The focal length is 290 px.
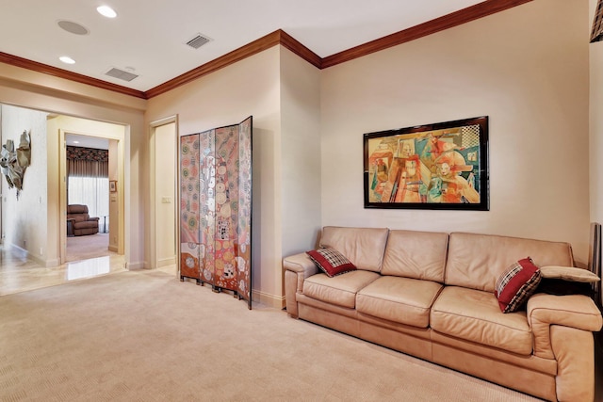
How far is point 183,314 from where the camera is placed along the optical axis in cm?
305

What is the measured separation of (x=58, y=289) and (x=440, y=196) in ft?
16.0

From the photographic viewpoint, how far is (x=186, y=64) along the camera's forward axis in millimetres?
3951

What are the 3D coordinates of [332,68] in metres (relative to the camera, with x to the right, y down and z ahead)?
(0.40, -1.72, 3.77)

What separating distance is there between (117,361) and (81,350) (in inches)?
16.2

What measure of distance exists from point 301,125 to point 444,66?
163 centimetres

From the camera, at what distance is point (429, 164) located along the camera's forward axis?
3016mm

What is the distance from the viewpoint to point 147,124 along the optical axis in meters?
5.04

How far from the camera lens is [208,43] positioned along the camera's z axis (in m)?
3.42

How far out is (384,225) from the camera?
10.9 feet

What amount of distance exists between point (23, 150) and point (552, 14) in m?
8.62

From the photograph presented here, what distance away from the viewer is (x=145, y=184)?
5.06 meters

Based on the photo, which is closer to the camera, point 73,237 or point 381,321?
point 381,321

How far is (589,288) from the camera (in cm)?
192

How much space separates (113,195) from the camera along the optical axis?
679 cm

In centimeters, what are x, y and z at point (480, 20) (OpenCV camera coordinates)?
(171, -173, 277)

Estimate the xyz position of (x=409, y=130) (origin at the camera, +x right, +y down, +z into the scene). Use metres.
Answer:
(1.17, -0.76, 3.13)

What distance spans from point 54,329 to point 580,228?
4723 mm

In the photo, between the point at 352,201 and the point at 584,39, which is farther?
the point at 352,201

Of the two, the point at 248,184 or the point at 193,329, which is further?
the point at 248,184

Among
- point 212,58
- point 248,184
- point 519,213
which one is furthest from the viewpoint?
point 212,58

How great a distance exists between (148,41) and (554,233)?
4.55 meters

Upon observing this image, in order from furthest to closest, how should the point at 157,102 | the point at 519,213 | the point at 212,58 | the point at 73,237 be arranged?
1. the point at 73,237
2. the point at 157,102
3. the point at 212,58
4. the point at 519,213
